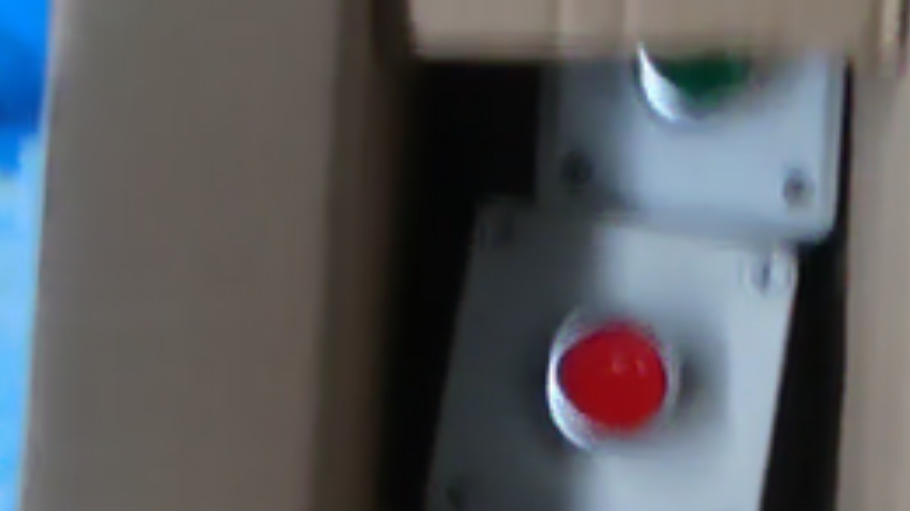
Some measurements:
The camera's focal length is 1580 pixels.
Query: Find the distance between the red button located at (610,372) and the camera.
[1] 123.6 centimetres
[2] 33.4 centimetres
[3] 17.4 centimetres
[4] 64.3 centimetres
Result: 2
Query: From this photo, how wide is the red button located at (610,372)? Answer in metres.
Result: 0.024 metres
